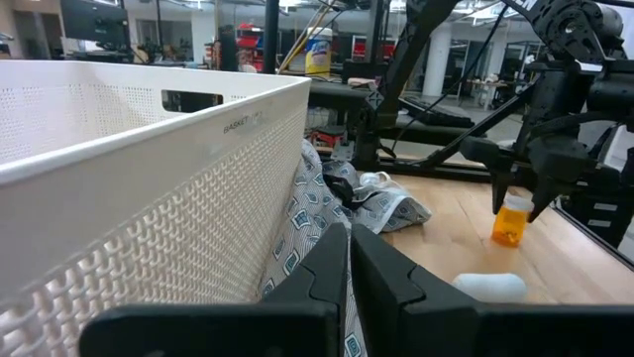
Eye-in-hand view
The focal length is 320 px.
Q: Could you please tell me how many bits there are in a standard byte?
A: Eight bits
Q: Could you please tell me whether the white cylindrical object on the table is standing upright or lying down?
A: Lying down
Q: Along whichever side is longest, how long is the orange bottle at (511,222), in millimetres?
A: I'd say 77 millimeters.
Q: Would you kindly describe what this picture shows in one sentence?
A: A wooden tabletop holds a white perforated basket, a crumpled patterned cloth, a white cylindrical object and an orange bottle at a black robot gripper, with a workshop-like room behind.
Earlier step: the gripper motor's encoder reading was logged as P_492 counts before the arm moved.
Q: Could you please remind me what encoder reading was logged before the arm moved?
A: P_492 counts
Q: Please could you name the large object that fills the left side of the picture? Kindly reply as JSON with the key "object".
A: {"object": "basket"}
